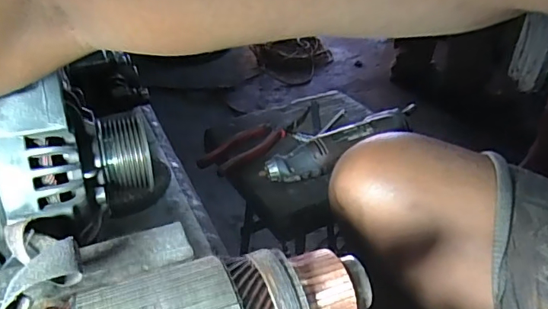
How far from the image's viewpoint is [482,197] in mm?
439

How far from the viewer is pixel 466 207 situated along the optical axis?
1.431ft

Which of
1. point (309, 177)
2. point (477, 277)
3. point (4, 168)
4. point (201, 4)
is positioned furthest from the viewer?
point (309, 177)

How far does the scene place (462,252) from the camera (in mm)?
436

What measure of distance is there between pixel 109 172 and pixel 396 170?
25.7 centimetres

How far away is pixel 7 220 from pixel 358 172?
30.3 cm

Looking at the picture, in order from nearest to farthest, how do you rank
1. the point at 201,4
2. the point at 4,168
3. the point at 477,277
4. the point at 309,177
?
the point at 201,4, the point at 4,168, the point at 477,277, the point at 309,177

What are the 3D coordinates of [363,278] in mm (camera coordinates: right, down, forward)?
(49, 69, 266)

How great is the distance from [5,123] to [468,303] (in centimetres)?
41.0

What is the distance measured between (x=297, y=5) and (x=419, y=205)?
0.300 metres

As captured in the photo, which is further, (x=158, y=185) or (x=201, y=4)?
(x=158, y=185)

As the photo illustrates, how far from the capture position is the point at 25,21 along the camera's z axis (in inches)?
8.98

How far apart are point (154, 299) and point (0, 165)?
0.145 meters

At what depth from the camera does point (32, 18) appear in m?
0.228

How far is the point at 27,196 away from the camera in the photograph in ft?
0.962

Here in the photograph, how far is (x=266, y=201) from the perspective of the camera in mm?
577

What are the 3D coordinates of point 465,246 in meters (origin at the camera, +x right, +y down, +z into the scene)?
(0.171, 0.083, 0.434)

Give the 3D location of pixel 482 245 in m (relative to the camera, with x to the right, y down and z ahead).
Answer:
(0.184, 0.081, 0.430)

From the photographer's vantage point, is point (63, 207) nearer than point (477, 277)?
Yes

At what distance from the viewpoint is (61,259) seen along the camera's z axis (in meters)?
0.221

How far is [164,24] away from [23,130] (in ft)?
0.488

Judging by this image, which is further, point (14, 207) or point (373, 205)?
point (373, 205)

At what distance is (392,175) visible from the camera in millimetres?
454
